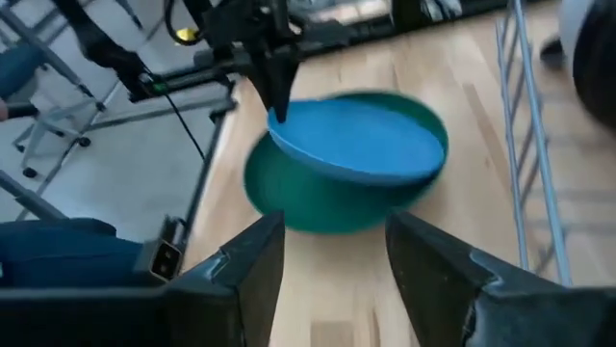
Operator: Is the robot's gripper left of the blue plate located at <360, 143> in this frame?
A) No
B) Yes
Robot: B) Yes
Operator: Tell me if the dark green plate located at <330, 206> is up or down from the blue plate located at <360, 143> in this photo.
A) down
B) up
Robot: A) down
